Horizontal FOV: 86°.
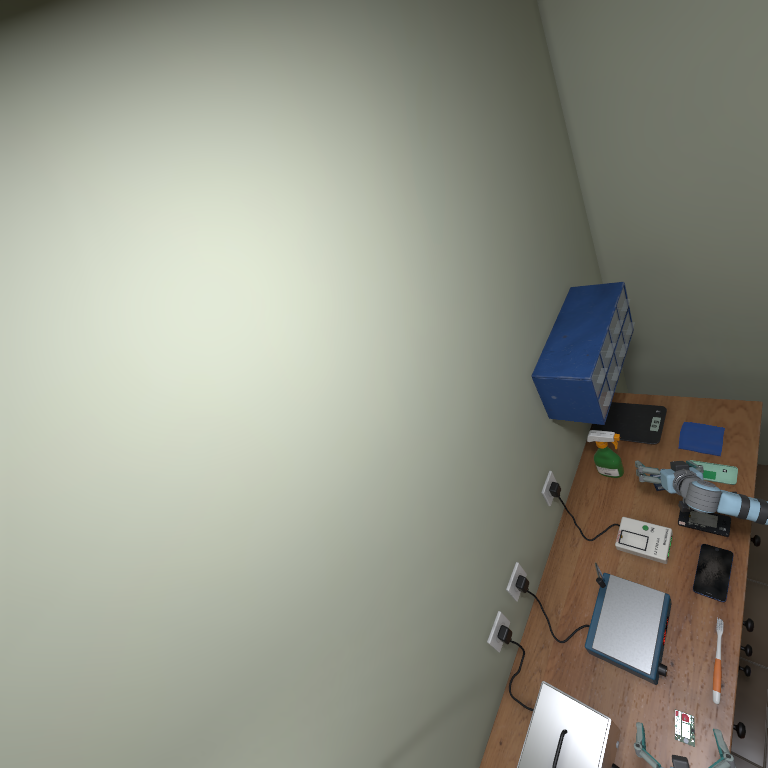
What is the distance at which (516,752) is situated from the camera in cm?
105.7

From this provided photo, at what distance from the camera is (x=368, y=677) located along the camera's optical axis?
0.749 metres

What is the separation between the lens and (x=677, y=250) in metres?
1.374

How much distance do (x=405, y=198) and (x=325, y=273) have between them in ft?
0.806

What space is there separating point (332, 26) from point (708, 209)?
1.231 metres

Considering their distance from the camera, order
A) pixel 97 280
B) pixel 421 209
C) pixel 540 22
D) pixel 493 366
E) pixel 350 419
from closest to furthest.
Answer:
pixel 97 280, pixel 350 419, pixel 421 209, pixel 493 366, pixel 540 22

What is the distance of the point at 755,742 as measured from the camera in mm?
1370

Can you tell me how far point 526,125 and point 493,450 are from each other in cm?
85.1

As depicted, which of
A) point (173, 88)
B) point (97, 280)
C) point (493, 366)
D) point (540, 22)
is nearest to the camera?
point (97, 280)

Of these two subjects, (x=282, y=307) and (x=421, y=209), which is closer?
(x=282, y=307)

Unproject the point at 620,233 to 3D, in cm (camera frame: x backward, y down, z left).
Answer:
(-142.4, -52.2, -82.1)

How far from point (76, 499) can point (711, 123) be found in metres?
1.584

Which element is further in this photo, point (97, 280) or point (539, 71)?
point (539, 71)

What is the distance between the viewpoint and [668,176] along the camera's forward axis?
4.030ft

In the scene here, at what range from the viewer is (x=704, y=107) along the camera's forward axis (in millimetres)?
1074

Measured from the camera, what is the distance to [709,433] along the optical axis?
1.346m

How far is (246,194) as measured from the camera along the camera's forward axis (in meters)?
0.530

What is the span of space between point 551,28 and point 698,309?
41.27 inches

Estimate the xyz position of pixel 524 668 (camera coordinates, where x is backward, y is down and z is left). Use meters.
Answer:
(-1.169, 0.811, -0.400)

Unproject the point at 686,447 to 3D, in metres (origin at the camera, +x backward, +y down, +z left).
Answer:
(-1.351, 0.209, -0.996)

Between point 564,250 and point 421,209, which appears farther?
point 564,250

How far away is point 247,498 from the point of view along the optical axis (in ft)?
1.821

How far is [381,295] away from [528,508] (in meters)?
0.840
